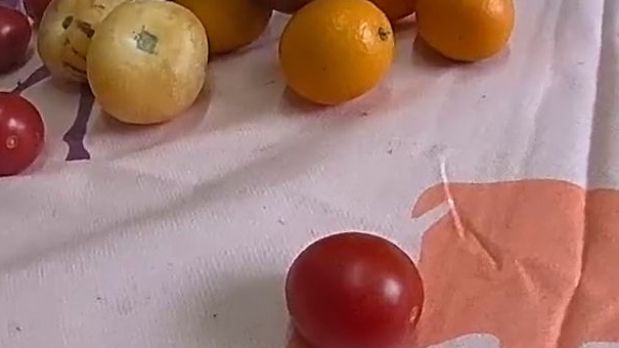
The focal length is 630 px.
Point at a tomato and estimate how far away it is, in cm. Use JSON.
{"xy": [354, 296], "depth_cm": 13.0}
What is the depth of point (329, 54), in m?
0.19
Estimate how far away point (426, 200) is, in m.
0.18
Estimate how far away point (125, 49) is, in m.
0.18
